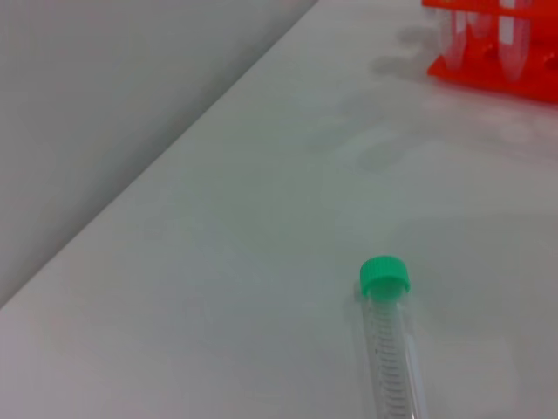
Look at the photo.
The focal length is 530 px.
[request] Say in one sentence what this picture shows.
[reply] A clear tube with a green cap lies on a pale surface, with part of a red rack holding clear tubes in the top right corner.
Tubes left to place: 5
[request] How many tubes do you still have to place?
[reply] 5 tubes
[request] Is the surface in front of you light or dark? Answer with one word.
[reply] Light
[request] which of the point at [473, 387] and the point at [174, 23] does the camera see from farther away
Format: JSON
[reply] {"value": "point at [174, 23]"}
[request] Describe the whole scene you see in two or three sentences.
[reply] A pale surface fills most of the view, with a plain grey area along the upper left. A clear tube with a green cap and graduation marks is at the bottom, partly cut off by the edge of the picture. In the top right corner, part of a red rack holds some clear tubes.
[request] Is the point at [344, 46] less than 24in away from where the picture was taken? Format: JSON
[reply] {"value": true}
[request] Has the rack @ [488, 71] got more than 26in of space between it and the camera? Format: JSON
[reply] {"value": false}
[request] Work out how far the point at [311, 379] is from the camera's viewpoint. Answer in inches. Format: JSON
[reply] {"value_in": 9.0}
